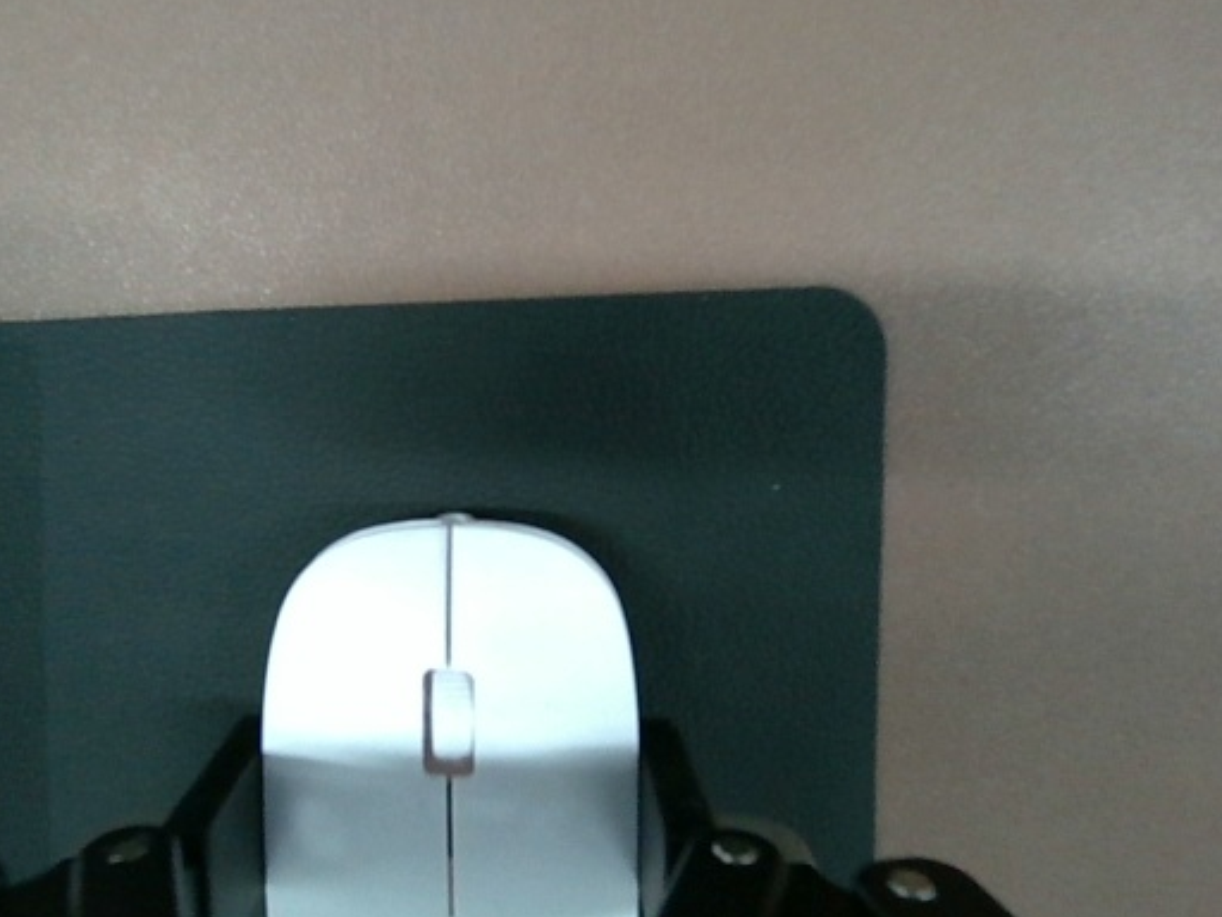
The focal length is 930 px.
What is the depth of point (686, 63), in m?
0.145
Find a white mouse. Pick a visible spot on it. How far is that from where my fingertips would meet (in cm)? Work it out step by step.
Where the fingertips would meet: pixel (455, 794), depth ≈ 16.4 cm
White mouse: pixel (449, 698), depth ≈ 13.5 cm
Ahead = object depth − fingertip depth = 13.5 − 16.4 = -2.9 cm
Right of the fingertips ≈ 0.1 cm
Down from the fingertips ≈ -2.5 cm
Straight-line distance = √(ahead² + right² + down²) = √((-2.9)² + 0.1² + (-2.5)²) = 3.8 cm
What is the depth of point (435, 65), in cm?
14.6
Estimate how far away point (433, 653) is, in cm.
13.5
